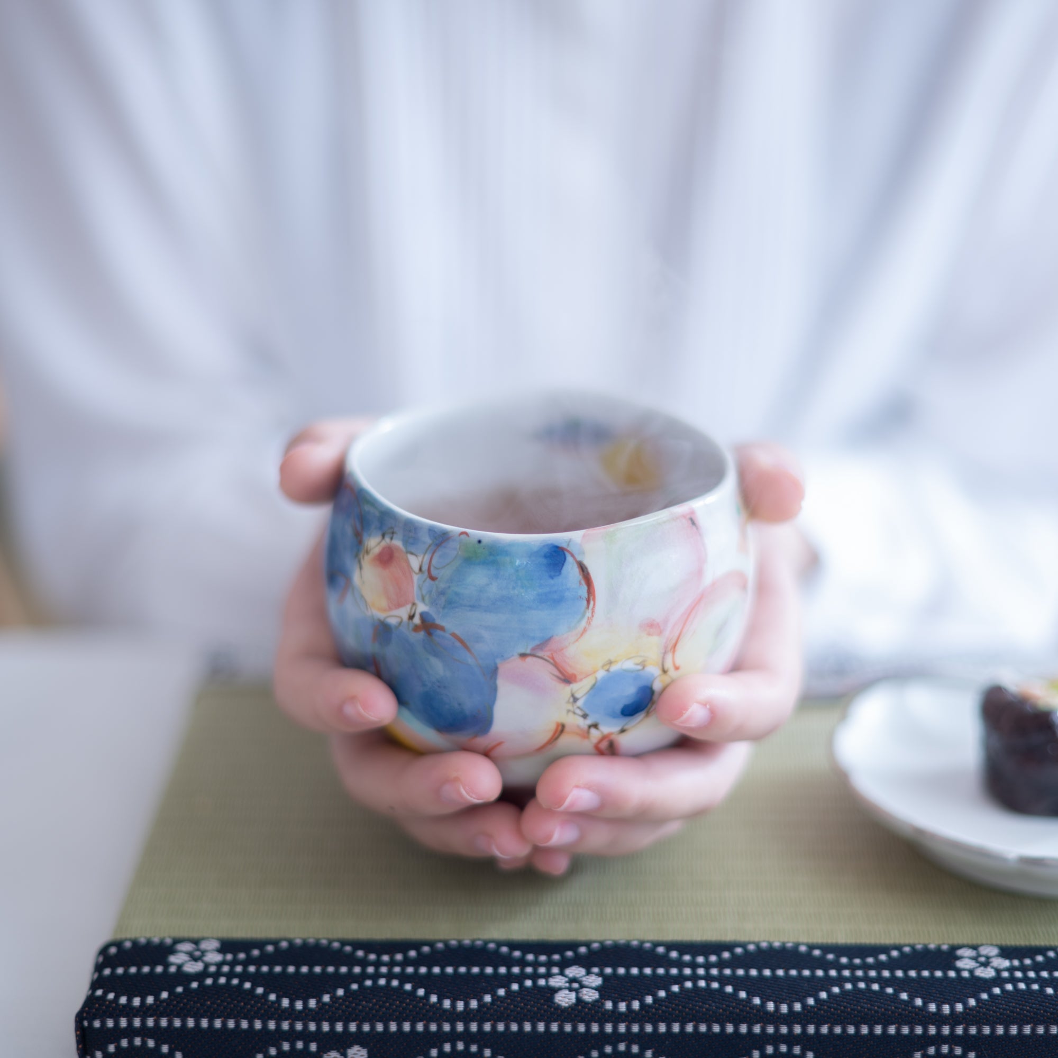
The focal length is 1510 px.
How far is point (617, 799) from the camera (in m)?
0.340
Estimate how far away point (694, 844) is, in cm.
38.6
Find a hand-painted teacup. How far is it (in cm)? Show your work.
Location: (545, 584)
Endpoints: (329, 587), (751, 562)
Span in pixels = √((751 − 329)² + (587 − 562)²) = 423 px
True span ≈ 9.4 cm
Distance from the camera = focal length × true span / span in pixels = 1510 × 9.4 / 423 = 33.6 cm
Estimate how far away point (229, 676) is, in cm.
45.8
